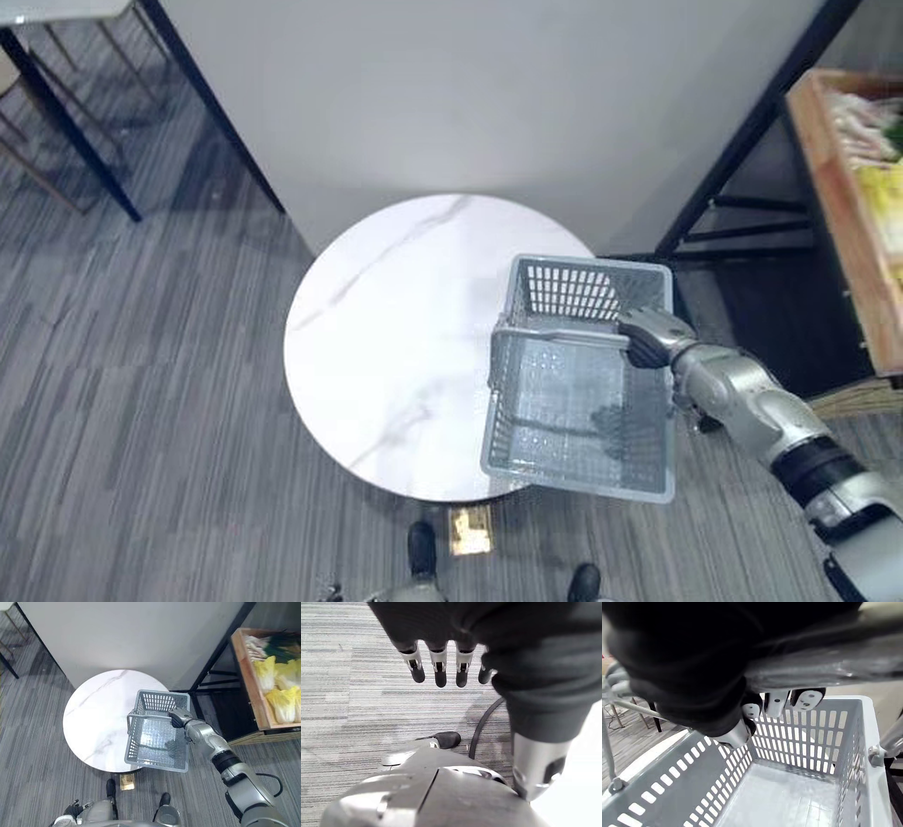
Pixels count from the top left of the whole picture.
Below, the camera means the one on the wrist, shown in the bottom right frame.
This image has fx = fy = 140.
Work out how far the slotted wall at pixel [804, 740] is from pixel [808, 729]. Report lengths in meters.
Best guess: 0.030 m.
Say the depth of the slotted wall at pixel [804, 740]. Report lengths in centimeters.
It's roughly 29.1 cm from the lens.
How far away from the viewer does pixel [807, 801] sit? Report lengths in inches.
Maybe 11.2 in.
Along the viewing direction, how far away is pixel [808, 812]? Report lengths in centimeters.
It's roughly 27.0 cm from the lens.
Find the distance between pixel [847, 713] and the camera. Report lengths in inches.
Close to 8.6 in.
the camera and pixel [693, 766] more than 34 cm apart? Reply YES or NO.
NO
